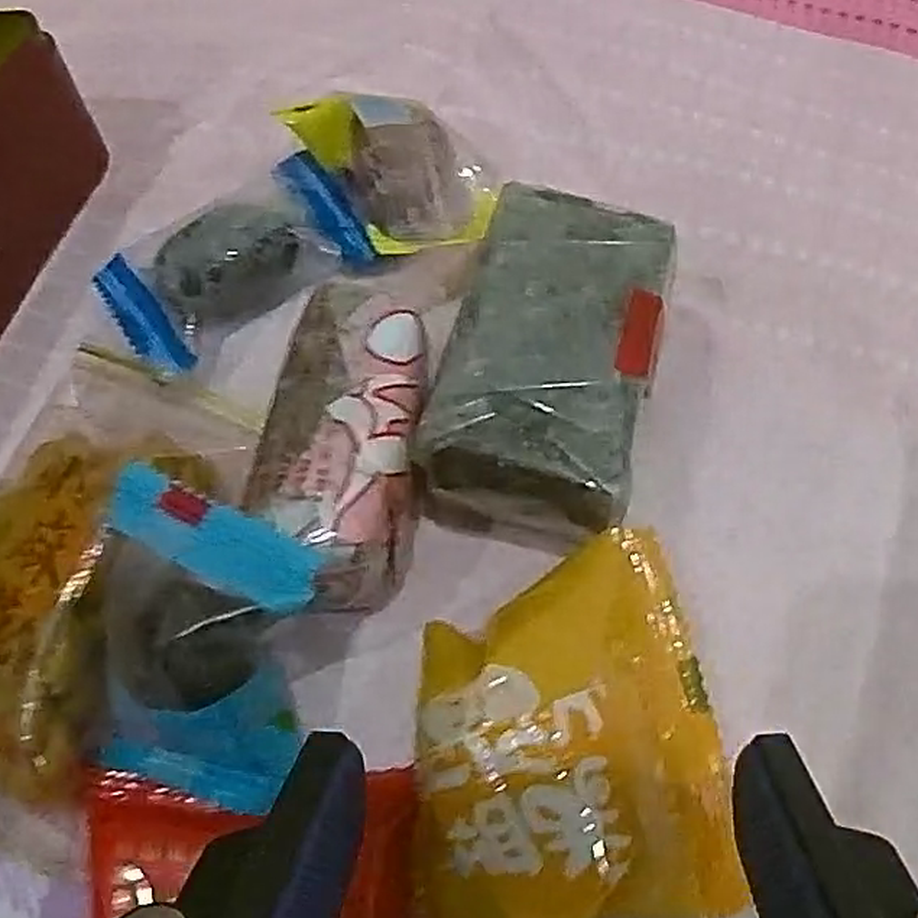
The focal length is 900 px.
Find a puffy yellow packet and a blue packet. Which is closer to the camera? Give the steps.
Puffy yellow packet: at (571, 779), depth ~ 10.6 cm
Blue packet: at (203, 577), depth ~ 13.2 cm
Comparison: 10.6 < 13.2
Answer: puffy yellow packet
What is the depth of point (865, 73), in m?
0.217
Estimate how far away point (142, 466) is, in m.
0.141
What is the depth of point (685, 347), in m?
0.180
